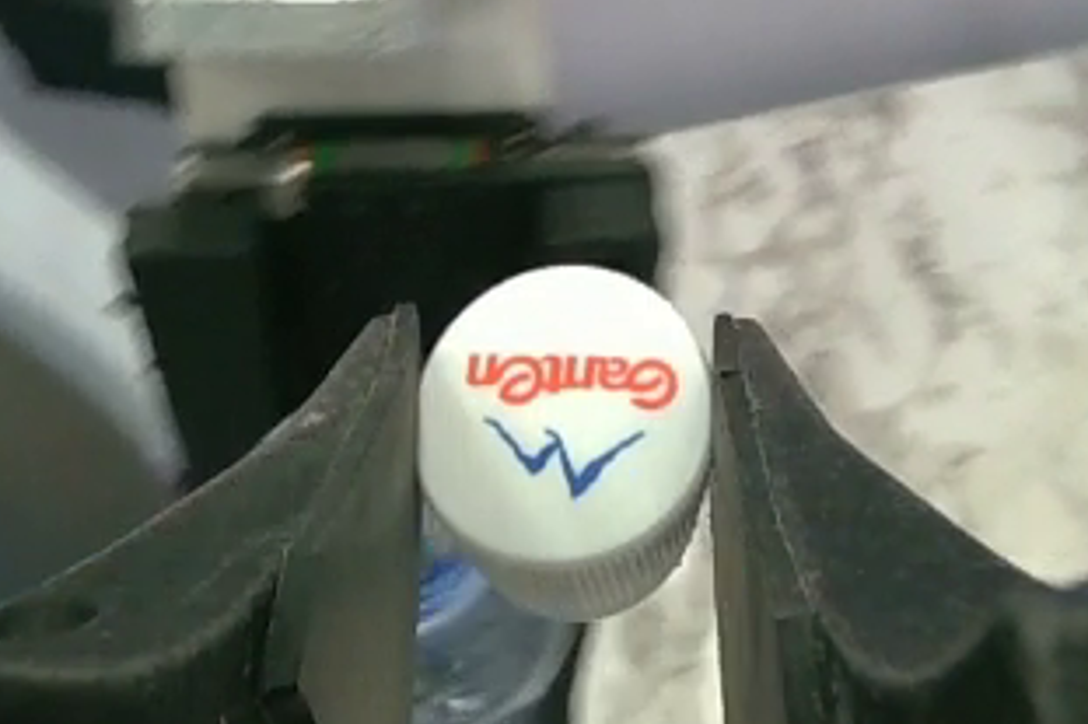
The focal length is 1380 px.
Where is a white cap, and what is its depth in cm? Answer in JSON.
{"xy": [564, 389], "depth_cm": 13.3}
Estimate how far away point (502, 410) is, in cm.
13.2
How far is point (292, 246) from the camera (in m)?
0.227
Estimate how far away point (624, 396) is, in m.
0.133
